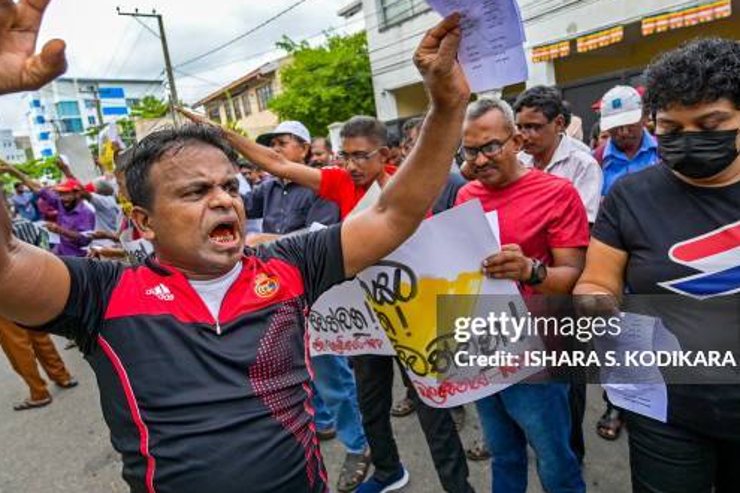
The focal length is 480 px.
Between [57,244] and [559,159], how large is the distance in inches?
216

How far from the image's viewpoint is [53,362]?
4817 millimetres

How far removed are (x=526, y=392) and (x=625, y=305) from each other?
0.54 metres

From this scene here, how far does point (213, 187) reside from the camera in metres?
1.41

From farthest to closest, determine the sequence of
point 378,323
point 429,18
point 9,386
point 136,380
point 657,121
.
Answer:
1. point 429,18
2. point 9,386
3. point 378,323
4. point 657,121
5. point 136,380

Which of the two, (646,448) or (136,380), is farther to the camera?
(646,448)

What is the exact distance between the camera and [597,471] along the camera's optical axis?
9.37 ft

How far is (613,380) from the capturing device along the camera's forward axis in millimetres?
1808

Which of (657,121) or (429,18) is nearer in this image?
(657,121)

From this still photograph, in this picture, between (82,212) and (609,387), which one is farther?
(82,212)

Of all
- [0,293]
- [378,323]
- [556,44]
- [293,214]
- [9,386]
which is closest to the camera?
[0,293]

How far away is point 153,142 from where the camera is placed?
1.46 m

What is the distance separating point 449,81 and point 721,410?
1281 mm

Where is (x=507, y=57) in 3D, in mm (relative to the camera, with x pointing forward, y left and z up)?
(1392, -394, 545)

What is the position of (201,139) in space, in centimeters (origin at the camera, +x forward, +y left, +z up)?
(148, 53, 33)

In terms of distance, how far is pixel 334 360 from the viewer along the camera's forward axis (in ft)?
9.68

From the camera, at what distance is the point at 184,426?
125 centimetres

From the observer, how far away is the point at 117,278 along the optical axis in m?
1.37

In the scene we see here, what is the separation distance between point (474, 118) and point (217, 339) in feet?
4.52

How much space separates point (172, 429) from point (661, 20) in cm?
1198

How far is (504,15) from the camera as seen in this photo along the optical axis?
1328mm

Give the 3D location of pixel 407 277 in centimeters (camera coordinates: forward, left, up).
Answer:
(204, -15, -13)

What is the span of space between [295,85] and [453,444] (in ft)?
63.0
